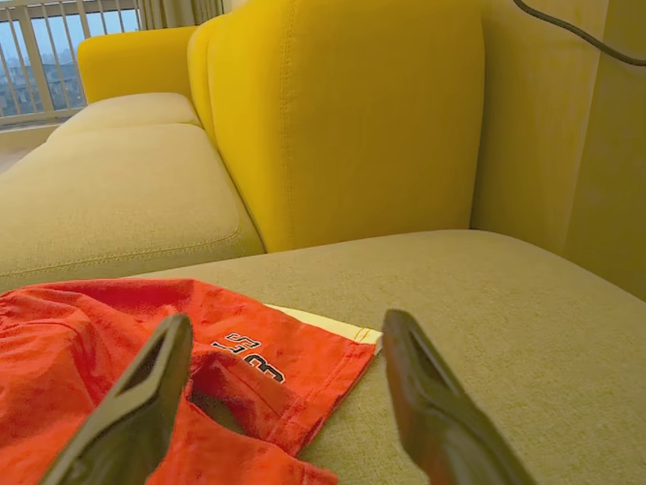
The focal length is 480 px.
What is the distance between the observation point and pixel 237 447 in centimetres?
23.5

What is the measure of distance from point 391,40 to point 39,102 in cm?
389.3

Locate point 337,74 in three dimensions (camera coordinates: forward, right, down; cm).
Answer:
(61.9, 1.6, -20.8)

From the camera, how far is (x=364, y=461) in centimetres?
26.0

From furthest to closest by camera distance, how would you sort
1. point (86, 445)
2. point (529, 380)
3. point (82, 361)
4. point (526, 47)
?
point (526, 47), point (529, 380), point (82, 361), point (86, 445)

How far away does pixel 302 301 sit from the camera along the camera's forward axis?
1.373 feet

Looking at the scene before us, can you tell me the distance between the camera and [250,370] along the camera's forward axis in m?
0.282

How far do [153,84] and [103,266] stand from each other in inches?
93.71

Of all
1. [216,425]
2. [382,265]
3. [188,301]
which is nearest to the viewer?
[216,425]

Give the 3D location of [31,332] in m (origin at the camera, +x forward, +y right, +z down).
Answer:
(0.278, -0.182, 0.056)

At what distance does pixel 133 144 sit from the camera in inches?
49.34

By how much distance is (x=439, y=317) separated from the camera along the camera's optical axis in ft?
1.298

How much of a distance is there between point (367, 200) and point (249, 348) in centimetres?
40.1

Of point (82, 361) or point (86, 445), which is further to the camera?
point (82, 361)

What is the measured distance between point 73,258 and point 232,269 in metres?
0.292

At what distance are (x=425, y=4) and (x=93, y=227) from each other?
21.56 inches

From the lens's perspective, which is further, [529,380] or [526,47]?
[526,47]

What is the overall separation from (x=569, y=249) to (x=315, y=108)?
0.363m

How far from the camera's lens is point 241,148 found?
859 mm

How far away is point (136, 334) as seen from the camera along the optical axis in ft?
1.020

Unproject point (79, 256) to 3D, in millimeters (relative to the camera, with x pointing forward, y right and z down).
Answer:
(648, -344, 18)

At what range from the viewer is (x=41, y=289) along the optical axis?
33.6 cm

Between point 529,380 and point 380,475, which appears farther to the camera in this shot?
point 529,380
